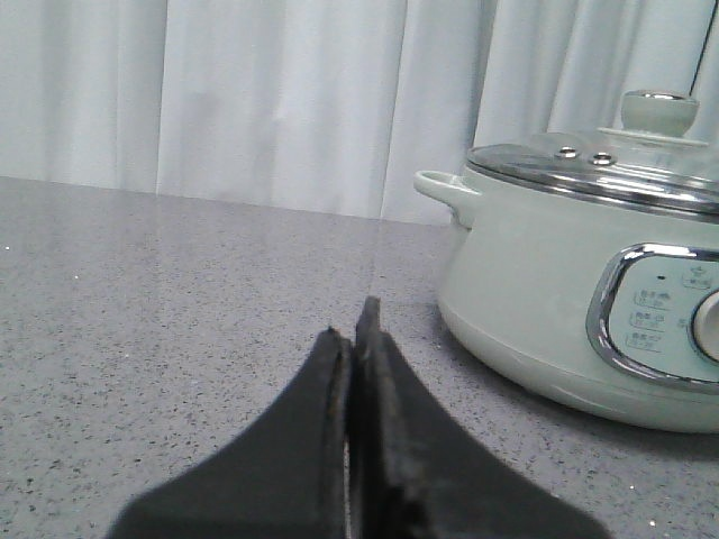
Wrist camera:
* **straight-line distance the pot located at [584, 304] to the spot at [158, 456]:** 22.8 cm.
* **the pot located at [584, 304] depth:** 29.9 cm.
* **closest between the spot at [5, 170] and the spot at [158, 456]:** The spot at [158, 456].
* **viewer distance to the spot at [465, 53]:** 73.3 cm.
